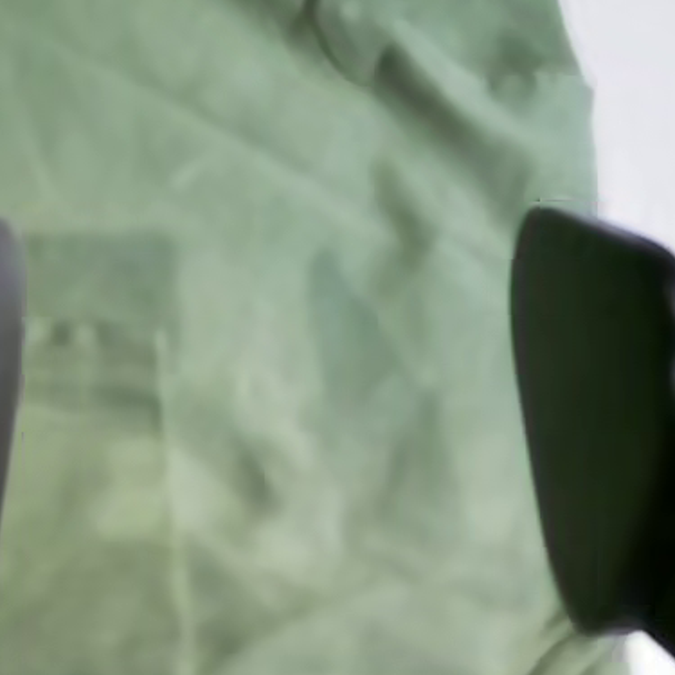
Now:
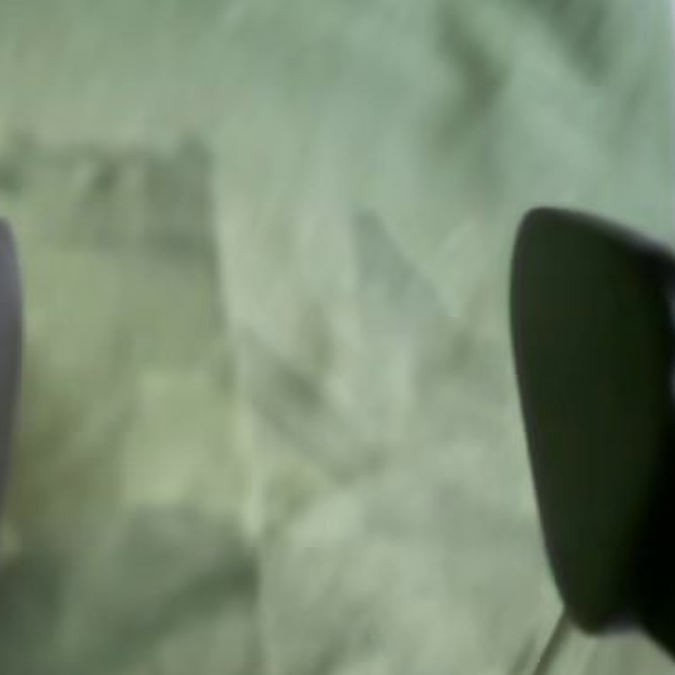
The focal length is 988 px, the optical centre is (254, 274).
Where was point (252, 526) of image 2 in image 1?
[185, 674]
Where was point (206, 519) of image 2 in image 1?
[142, 664]
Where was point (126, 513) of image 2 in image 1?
[68, 658]
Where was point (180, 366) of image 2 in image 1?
[124, 512]
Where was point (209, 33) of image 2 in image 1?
[164, 195]
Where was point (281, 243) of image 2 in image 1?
[224, 394]
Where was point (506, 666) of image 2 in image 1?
out of view
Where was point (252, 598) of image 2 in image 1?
out of view
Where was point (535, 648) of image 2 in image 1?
out of view
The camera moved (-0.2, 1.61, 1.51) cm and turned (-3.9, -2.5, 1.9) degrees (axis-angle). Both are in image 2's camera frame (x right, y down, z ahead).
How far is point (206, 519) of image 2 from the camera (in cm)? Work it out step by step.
Same point in image 1: (142, 664)
Lens distortion: small
Without the rotation = (142, 664) rotated by (3.9, 2.5, -1.9) degrees = (199, 590)
Disparity in y = 590 − 519 = 71 px
Pixels from centre = 590 − 274 = 316 px
Depth = (focal length × move down − pixels from centre × move ahead) / disparity = (988 × 1.61 − 316 × 1.51) / 71 = (1590.68 − 477.16) / 71 = 1113.52 / 71 = 15.7 cm
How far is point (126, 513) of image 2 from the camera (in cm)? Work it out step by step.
Same point in image 1: (68, 658)
Lens distortion: small
Without the rotation = (68, 658) rotated by (3.9, 2.5, -1.9) degrees = (127, 585)
Disparity in y = 585 − 513 = 72 px
Pixels from centre = 585 − 274 = 311 px
Depth = (focal length × move down − pixels from centre × move ahead) / disparity = (988 × 1.61 − 311 × 1.51) / 72 = (1590.68 − 469.61) / 72 = 1121.07 / 72 = 15.6 cm
